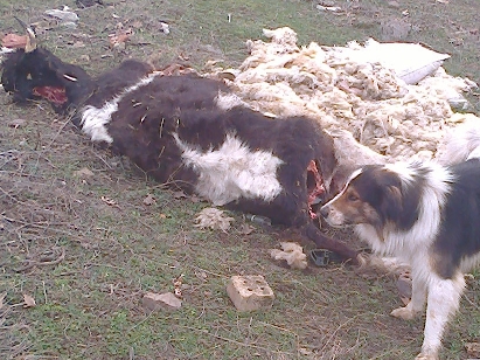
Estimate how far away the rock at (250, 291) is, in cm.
367.8
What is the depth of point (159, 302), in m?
3.502
